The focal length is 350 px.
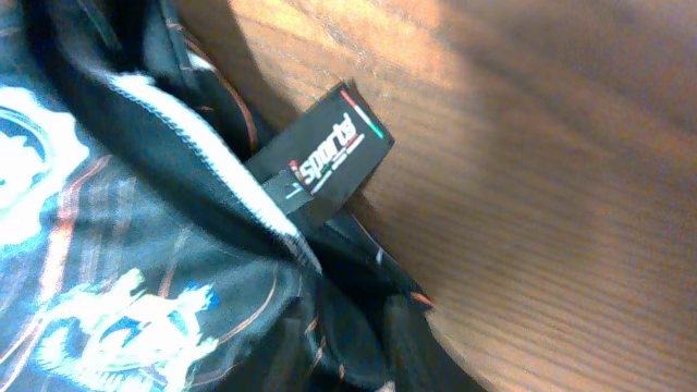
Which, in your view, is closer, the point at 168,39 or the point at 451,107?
the point at 168,39

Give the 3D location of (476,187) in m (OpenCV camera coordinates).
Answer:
(0.049, -0.002, 0.132)

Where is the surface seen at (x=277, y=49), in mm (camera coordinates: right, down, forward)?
(-26, -56, 136)

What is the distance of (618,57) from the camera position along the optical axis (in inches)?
5.23

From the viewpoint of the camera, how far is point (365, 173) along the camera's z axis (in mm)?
124

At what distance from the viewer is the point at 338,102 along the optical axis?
12.1 centimetres

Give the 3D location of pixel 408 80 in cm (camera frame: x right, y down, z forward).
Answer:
(2.4, -4.3, 13.4)

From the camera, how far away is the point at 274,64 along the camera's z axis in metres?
0.14

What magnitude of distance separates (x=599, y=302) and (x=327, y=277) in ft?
0.33

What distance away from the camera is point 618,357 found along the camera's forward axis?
0.420 feet

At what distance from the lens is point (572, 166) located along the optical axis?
5.17 inches

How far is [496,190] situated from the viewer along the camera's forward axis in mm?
132

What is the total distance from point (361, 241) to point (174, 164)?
0.06 meters

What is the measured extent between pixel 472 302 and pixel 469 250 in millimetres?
19

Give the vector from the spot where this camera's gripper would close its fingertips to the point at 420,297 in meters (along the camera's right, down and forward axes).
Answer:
(0.027, 0.002, 0.032)

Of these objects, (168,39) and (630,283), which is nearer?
(168,39)

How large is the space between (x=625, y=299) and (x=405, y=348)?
0.11 meters

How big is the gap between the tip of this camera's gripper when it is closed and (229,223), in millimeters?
43

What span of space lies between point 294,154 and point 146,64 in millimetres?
53

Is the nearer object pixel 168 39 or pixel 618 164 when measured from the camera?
pixel 168 39

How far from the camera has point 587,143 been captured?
0.432 feet

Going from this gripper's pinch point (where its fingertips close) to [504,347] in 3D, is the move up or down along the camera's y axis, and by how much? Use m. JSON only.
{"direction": "down", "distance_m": 0.022}

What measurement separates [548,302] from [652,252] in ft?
0.14

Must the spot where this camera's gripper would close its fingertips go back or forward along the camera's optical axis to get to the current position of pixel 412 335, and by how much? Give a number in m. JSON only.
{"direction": "back", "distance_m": 0.022}

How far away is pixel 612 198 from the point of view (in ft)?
0.43
